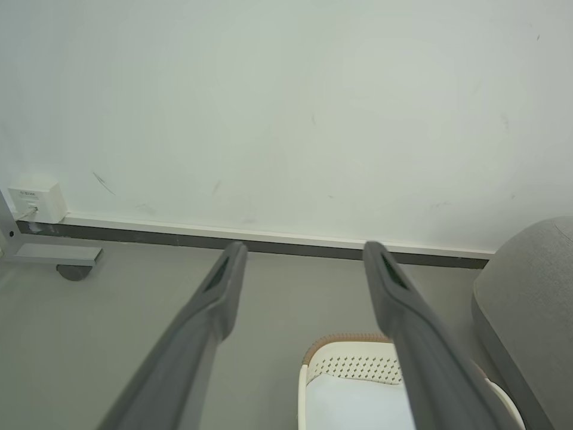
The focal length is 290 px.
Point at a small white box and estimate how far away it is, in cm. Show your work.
Location: (39, 196)
Endpoints: (34, 183), (43, 222)
Span in the image = √((43 - 34)² + (222 - 183)²) = 40 px
Physical span ≈ 9.3 cm
Depth = focal length · physical span / span in the image = 290 · 9.3 / 40 = 67.4 cm
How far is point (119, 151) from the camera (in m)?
0.636
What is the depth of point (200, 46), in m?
0.531
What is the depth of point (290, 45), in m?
0.539
